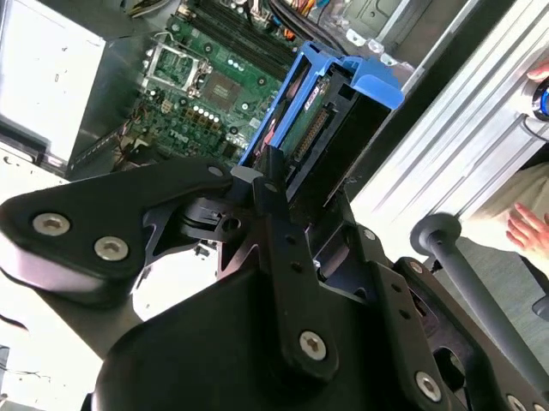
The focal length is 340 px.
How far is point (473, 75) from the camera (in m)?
0.433
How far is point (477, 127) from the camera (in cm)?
46.7
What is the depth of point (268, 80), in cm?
42.6
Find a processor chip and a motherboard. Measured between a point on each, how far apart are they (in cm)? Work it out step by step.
Processor chip: at (221, 90), depth: about 43.3 cm
Motherboard: at (220, 63), depth: about 41.8 cm
Offset in the image plane: about 2.8 cm
Depth offset = 43.3 - 41.8 = 1.5 cm
Straight-line distance = sqrt(offset in the image plane^2 + depth offset^2) = sqrt(2.8^2 + 1.5^2) = 3.2 cm
